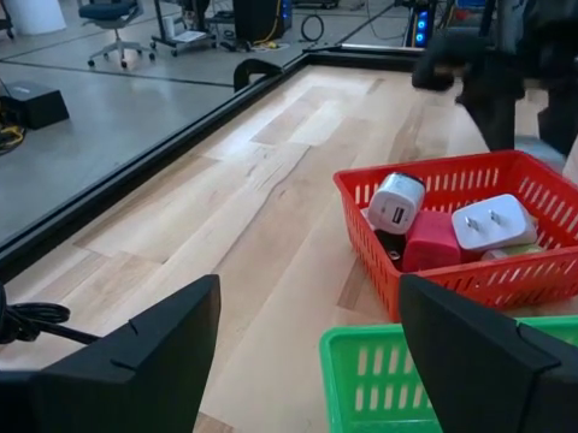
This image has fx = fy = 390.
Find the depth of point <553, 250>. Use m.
Roughly 0.21 metres from the viewpoint.
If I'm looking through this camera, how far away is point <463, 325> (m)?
The camera is 0.08 metres from point <463, 325>.
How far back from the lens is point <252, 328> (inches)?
Roughly 10 inches from the viewpoint.
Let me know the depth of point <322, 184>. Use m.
It's roughly 0.38 metres from the lens.
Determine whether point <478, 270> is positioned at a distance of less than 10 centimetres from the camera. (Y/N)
N.
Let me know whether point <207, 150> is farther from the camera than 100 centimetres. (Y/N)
N.
